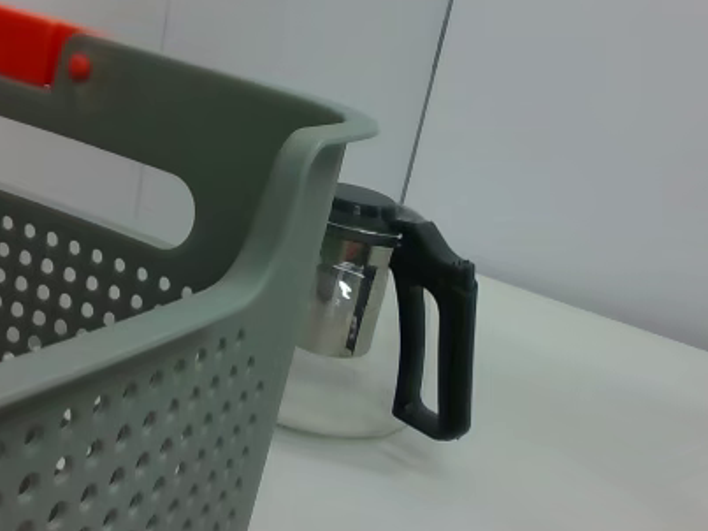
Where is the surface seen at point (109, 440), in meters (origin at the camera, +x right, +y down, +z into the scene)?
(-0.051, 0.037, 0.222)

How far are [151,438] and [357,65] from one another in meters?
0.626

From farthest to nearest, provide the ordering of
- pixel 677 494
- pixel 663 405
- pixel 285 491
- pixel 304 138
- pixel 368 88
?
pixel 368 88, pixel 663 405, pixel 677 494, pixel 285 491, pixel 304 138

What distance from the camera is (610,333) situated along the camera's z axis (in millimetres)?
880

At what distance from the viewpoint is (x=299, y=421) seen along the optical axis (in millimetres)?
554

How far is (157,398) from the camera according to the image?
23.6cm

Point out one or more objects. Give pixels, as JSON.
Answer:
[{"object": "glass jug", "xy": [369, 317]}]

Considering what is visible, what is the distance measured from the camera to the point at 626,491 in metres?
0.586

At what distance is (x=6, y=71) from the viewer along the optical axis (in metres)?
0.380

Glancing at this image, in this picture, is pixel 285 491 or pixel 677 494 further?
pixel 677 494

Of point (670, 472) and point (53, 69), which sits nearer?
point (53, 69)

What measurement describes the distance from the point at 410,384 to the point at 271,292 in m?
0.293

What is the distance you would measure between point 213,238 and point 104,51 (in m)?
0.075

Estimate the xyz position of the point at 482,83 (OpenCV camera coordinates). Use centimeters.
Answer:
(11.1, -15.8, 94.3)

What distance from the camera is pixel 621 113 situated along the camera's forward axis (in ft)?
2.959

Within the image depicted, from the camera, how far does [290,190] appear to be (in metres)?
0.255

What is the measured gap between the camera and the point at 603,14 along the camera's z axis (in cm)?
89.1

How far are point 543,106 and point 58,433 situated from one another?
0.773 metres
